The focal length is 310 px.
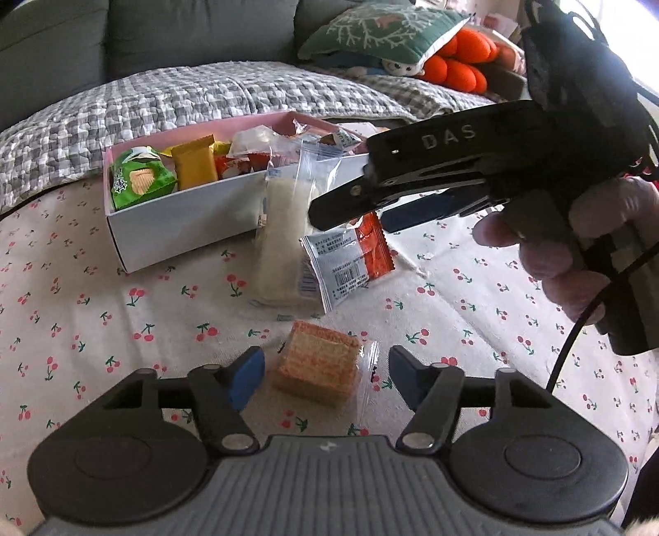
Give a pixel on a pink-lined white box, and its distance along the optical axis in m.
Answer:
(173, 222), 0.181 m

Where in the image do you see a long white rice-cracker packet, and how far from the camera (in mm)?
(284, 243), 187 mm

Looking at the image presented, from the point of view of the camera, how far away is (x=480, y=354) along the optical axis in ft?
0.608

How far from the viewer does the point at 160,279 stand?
198mm

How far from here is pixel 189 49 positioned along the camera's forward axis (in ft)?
1.893

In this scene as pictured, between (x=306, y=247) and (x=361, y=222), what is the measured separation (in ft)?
0.156

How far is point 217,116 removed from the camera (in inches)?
13.66

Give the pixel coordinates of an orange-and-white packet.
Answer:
(350,259)

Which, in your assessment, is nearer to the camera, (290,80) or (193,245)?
(193,245)

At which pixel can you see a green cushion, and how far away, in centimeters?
(382, 29), 57.7 centimeters

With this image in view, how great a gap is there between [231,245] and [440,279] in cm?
16.8

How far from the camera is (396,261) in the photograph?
0.792ft

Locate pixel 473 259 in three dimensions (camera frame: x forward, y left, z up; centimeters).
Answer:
(25.9, -13.5, 1.8)

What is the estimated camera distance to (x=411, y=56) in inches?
22.32

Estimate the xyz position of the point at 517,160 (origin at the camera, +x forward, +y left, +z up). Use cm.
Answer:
(10.0, -7.7, 4.8)

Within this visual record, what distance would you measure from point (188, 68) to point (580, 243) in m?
0.821

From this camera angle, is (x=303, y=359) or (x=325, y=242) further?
(x=325, y=242)

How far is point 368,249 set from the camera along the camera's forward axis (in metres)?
0.213

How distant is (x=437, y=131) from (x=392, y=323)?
0.417ft

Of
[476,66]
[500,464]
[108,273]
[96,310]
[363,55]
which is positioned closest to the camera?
[500,464]

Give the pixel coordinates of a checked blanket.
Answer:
[231, 95]

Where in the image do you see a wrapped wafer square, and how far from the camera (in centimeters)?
(314, 363), 14.1 centimeters

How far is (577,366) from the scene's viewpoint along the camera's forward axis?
18.0cm
